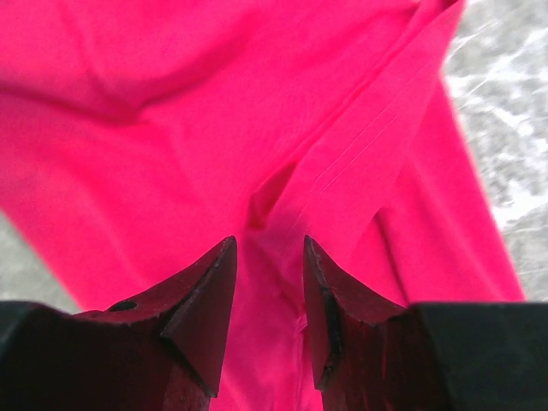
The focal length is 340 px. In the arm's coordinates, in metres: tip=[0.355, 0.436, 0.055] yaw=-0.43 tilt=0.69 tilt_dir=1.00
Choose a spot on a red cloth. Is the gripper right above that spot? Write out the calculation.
Red cloth: at (168, 128)
Where the gripper would land: (266, 234)
Offset right in the picture ≈ -0.046 m
Offset up in the picture ≈ 0.052 m
Picture right, in the arm's axes = (cos(yaw), sin(yaw)) = (cos(-0.43), sin(-0.43)) = (0.909, -0.417)
Picture up, in the arm's axes = (-sin(yaw), cos(yaw)) = (0.417, 0.909)
Move = offset right × picture right + offset up × picture up = -0.046 × (0.909, -0.417) + 0.052 × (0.417, 0.909) = (-0.020, 0.066) m
New position = tip + move = (0.355, 0.436) + (-0.020, 0.066) = (0.335, 0.502) m
Distance to move = √((-0.020)² + 0.066²) = 0.069 m
Lined up (within 0.02 m)? 0.069 ≥ 0.02, so no
